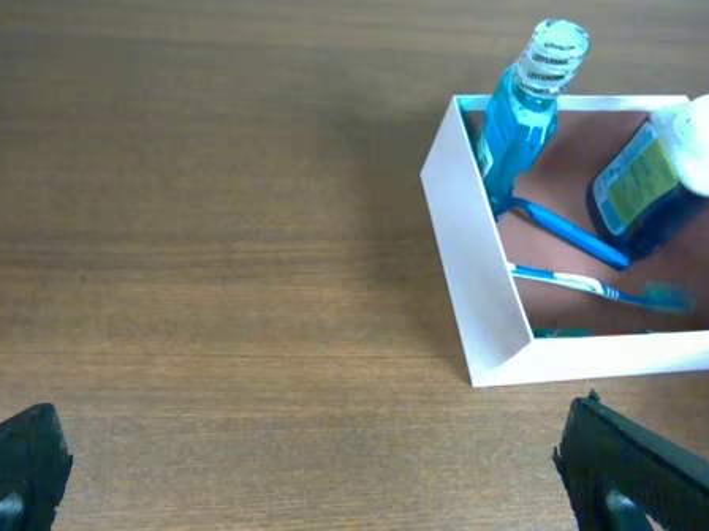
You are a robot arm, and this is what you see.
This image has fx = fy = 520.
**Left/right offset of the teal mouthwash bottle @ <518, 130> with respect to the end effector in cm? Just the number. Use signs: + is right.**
12.3

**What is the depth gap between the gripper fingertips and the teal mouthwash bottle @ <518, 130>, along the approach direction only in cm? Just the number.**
24.4

